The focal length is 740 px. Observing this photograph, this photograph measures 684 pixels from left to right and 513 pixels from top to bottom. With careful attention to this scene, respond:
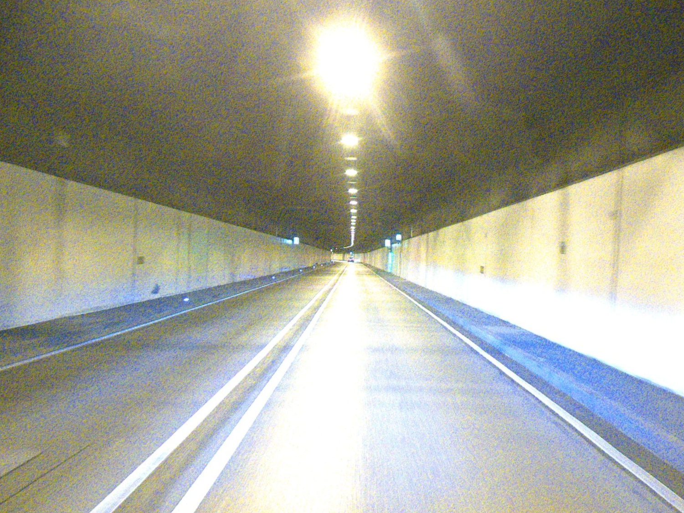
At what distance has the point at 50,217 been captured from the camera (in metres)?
14.5

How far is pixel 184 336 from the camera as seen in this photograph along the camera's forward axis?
14217 mm

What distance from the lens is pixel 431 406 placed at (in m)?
7.61

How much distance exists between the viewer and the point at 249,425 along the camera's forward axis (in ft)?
22.2

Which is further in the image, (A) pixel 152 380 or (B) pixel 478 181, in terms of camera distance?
(B) pixel 478 181

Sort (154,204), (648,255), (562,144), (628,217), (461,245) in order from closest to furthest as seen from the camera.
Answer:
(648,255)
(628,217)
(562,144)
(154,204)
(461,245)

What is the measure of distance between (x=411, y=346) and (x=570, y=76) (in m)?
5.32

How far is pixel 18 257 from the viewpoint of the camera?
13227mm

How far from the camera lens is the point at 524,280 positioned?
1556 cm

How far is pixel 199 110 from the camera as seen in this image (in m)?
18.3

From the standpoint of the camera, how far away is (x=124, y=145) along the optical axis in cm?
1874

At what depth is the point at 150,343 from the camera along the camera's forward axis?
13.1 m

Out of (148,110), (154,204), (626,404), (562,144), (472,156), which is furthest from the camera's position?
(472,156)

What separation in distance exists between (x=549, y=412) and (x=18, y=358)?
7.70 m

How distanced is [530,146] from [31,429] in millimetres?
11750

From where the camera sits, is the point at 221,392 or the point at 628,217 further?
the point at 628,217

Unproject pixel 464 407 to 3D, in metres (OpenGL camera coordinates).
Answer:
(1.26, -1.48, -7.51)

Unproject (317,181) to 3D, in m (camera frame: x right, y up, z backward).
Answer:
(-1.15, 3.40, -34.93)

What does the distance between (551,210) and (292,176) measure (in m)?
20.4

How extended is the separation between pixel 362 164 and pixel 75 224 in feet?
46.5

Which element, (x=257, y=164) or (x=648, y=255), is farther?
(x=257, y=164)

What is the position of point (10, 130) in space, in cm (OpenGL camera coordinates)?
(-560, 203, -1282)

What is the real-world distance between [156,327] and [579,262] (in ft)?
29.5
